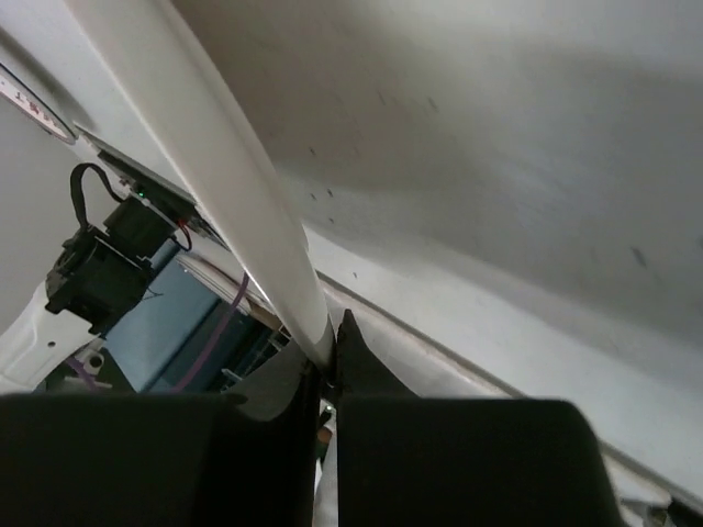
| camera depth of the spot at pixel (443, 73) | 8.9 centimeters. |
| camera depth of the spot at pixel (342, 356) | 9.9 centimeters. |
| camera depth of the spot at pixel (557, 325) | 15.4 centimeters. |
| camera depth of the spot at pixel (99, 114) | 34.7 centimeters. |
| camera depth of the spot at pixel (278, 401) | 7.2 centimeters. |
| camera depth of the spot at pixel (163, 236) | 47.0 centimeters. |
